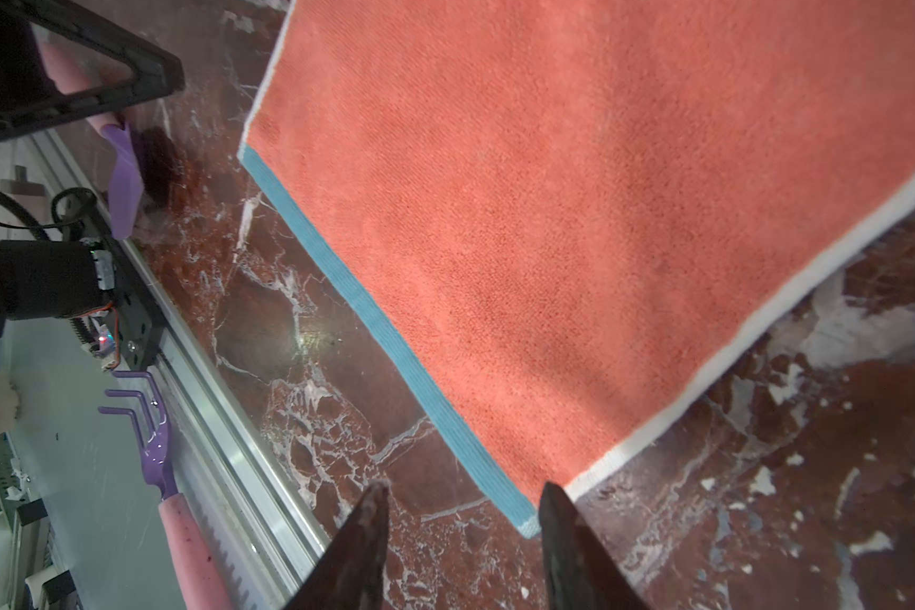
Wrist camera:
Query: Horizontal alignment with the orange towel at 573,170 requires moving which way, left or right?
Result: right
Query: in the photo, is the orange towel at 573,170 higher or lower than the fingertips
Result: higher
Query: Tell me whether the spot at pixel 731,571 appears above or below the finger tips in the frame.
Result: below
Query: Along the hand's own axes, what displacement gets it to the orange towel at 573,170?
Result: 0.044 meters to the right, 0.066 meters up and 0.077 meters forward
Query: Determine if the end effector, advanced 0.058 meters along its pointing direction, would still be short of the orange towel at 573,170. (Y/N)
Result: Y
